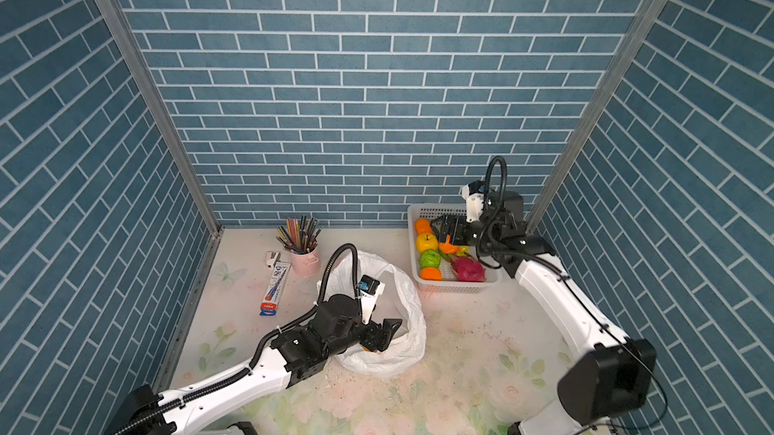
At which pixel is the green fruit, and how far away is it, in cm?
(430, 258), 106.1 cm
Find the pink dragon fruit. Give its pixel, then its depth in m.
(466, 269), 1.022 m
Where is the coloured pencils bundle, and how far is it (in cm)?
(293, 234), 103.0 cm
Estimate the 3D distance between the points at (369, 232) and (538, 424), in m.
0.80
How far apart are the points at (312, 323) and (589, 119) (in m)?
0.95
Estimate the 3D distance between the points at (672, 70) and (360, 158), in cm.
75.0
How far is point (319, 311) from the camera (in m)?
0.56
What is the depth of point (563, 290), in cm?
52.1
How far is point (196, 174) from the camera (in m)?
1.09
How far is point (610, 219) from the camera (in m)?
0.88
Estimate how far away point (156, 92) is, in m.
0.87
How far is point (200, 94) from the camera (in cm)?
89.5
